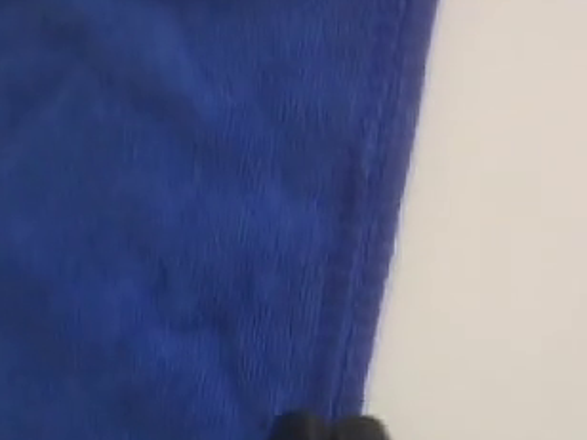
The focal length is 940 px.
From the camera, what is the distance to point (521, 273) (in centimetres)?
20.2

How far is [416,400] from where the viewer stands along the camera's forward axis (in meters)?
0.21

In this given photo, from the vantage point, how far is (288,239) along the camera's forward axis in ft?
0.65

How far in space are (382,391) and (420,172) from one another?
50 mm

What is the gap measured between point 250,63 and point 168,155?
0.03m

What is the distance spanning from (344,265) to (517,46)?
2.36 inches

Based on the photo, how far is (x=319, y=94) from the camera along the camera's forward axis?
0.640 feet

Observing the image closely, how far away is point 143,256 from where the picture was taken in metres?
0.21

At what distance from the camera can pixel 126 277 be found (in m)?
0.21

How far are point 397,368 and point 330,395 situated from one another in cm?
2.2

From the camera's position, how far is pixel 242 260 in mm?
201

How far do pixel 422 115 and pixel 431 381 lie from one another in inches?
2.32

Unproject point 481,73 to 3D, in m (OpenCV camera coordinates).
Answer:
(0.040, -0.032, 0.202)

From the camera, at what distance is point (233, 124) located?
20.0 cm

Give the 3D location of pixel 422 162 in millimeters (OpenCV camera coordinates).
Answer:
(28, -13, 205)

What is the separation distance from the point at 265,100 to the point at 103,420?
79 millimetres

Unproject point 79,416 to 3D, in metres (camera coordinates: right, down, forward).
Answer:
(-0.048, 0.044, 0.210)

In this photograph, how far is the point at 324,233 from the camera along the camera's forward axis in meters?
0.20
